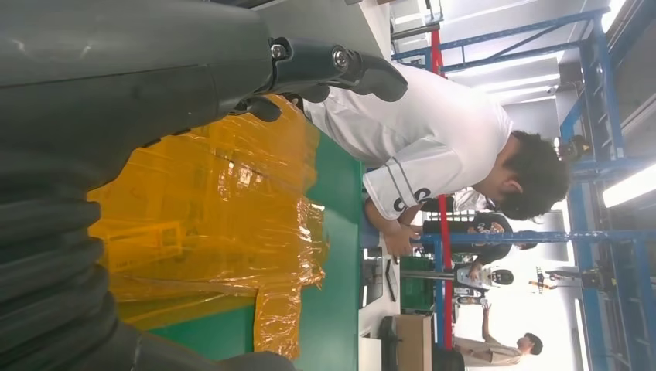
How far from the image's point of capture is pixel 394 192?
31.46 inches

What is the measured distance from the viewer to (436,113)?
806 millimetres
